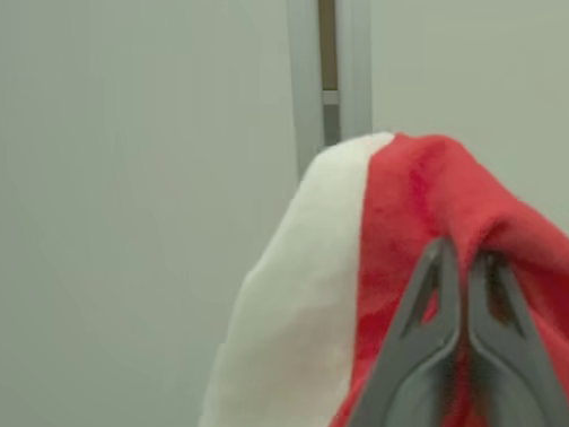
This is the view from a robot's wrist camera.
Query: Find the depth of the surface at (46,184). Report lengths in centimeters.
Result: about 60.2cm
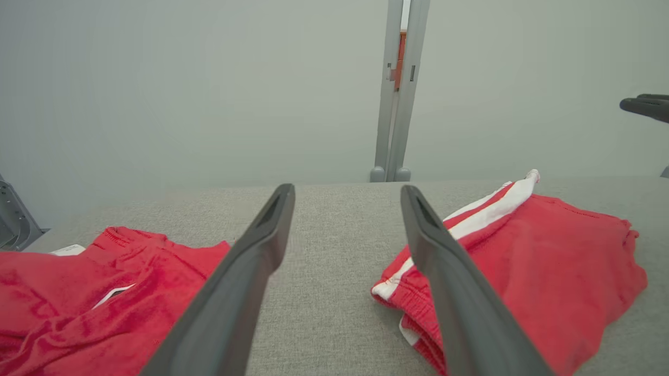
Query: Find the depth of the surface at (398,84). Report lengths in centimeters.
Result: about 60.4cm
